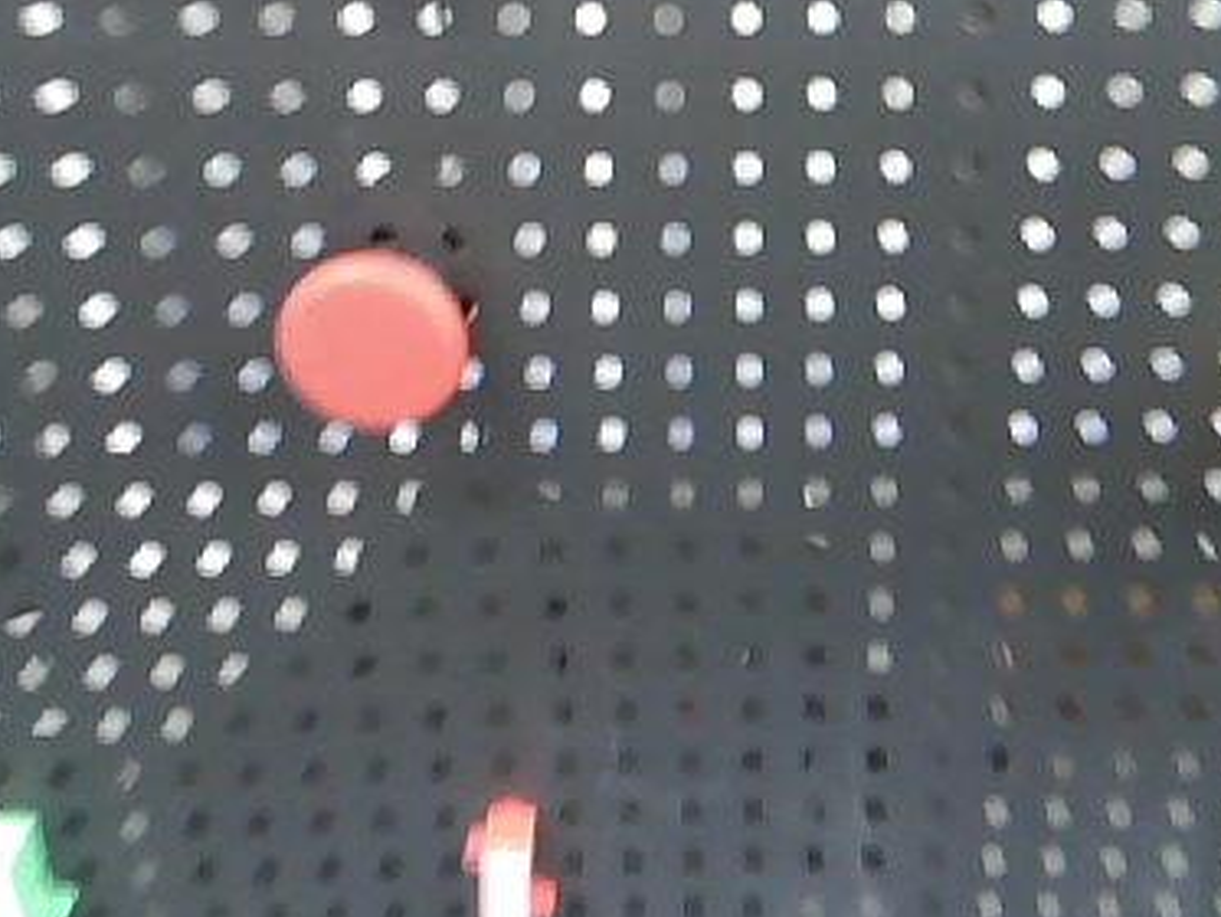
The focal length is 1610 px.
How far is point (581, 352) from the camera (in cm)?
35.0
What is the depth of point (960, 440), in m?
0.363
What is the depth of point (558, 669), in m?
0.387
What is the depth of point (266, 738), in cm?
39.4
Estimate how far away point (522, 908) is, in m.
0.398
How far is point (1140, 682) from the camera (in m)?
0.391
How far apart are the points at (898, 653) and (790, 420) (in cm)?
6.7
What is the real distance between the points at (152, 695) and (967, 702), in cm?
19.8
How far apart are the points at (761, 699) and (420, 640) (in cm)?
8.3
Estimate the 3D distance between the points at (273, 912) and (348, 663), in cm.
8.4
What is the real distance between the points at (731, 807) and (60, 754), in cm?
16.6
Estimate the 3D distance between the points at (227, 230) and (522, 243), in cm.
6.1
